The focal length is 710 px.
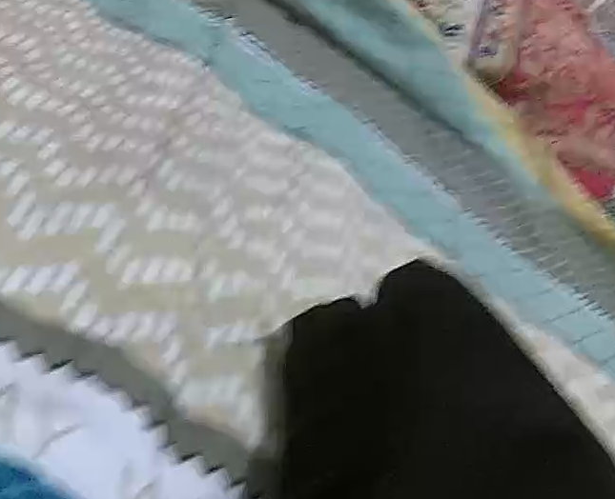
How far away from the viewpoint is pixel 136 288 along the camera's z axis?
0.829ft

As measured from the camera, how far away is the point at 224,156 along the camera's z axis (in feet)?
1.238

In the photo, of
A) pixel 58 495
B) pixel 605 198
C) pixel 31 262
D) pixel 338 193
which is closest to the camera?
pixel 58 495

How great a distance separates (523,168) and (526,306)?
19.3 centimetres

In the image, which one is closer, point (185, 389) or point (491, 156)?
point (185, 389)

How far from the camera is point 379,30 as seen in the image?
0.627 m

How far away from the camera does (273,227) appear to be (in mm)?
362

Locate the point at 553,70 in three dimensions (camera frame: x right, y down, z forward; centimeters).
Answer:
(26.4, -20.3, 73.1)

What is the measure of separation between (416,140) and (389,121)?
0.029m

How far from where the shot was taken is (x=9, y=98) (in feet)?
0.936

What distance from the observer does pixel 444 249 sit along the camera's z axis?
512mm

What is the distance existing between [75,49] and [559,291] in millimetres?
442

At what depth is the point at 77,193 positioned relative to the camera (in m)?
0.269

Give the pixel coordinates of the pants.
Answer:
[446,441]

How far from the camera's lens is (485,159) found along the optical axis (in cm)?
66.7

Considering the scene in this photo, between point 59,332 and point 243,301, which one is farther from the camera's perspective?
point 243,301

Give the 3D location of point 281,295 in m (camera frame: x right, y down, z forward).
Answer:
(-0.012, 0.021, 0.322)

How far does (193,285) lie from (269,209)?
102 mm
